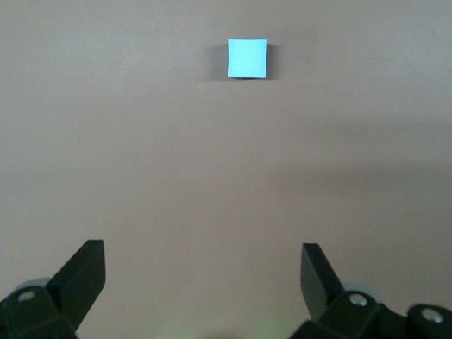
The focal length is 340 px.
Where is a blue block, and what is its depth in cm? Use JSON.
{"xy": [245, 52], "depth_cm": 53.0}
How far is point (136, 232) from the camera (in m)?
0.66
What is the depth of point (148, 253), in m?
0.66
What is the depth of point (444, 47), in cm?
56.7
